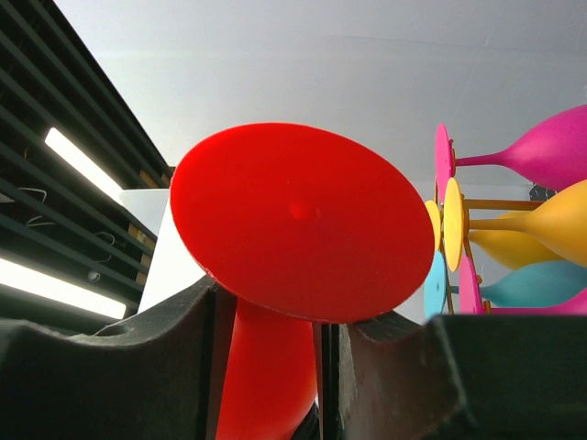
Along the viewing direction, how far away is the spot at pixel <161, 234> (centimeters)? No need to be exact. It's roughly 98cm from the lens.
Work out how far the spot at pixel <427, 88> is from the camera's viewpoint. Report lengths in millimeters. The depth is 675mm.
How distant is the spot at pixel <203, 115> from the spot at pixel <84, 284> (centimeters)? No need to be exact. My estimate is 201cm.
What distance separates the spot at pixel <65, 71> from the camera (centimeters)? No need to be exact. I'd say 202cm.
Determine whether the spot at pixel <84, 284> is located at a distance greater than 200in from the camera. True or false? False.
